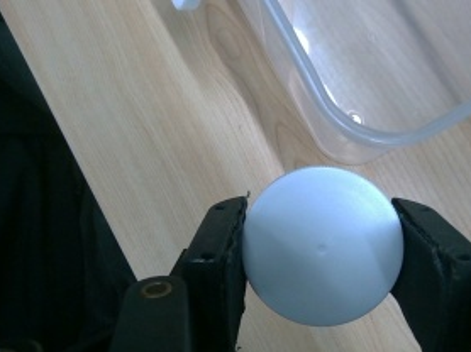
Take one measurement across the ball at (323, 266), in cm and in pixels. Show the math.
Real size ≈ 3.7 cm
Opposite edges: (323, 166), (323, 325)
Size in pixels = 325 - 166 = 159 px
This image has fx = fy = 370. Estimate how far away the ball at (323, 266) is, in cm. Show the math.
Depth = focal length * real size / size in pixels = 370 * 3.7 / 159 = 8.6 cm
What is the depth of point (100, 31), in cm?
25.5
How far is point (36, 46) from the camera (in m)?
0.256
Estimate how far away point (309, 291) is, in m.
0.085
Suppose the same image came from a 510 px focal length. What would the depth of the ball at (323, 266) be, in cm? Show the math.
Depth = focal length * real size / size in pixels = 510 * 3.7 / 159 = 11.9 cm
